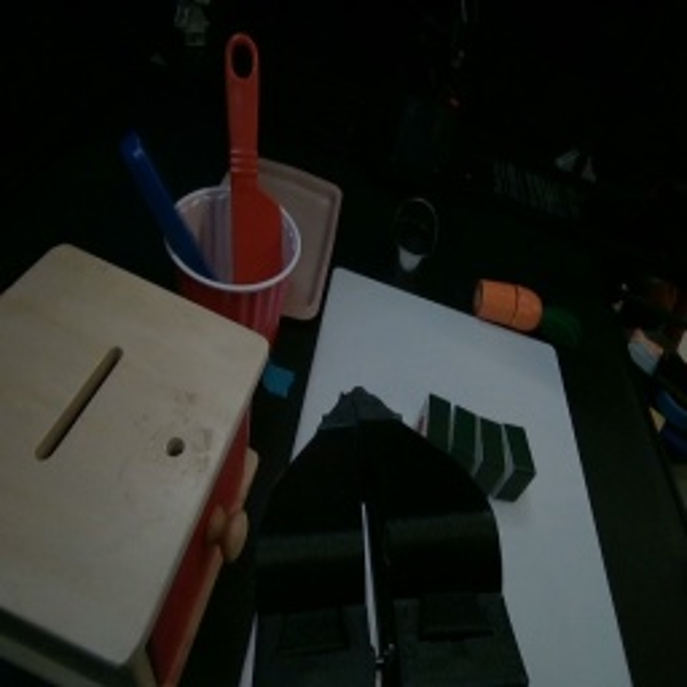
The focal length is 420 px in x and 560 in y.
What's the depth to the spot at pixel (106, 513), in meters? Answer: 0.18 m
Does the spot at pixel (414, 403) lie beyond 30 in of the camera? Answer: no
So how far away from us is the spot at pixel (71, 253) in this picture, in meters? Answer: 0.25 m
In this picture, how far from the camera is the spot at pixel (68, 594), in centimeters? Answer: 16 cm
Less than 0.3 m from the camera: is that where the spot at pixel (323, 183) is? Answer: no
